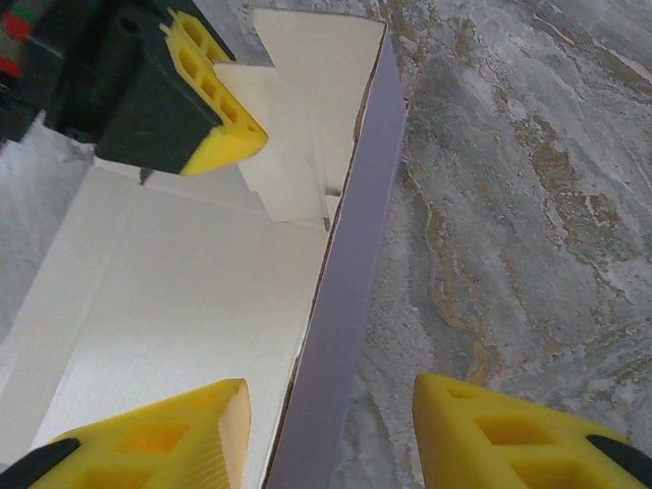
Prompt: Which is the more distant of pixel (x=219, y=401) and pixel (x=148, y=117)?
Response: Looks like pixel (x=148, y=117).

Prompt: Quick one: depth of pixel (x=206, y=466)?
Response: Pixel (x=206, y=466) sits about 6.5cm away.

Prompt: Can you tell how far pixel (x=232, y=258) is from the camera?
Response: Estimated at 28.0cm.

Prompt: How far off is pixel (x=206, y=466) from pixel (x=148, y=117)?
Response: Best guess: 13.0cm.

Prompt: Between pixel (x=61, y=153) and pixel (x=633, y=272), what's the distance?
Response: I'd say 41.9cm.

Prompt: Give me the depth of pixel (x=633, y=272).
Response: I'd say 26.5cm.

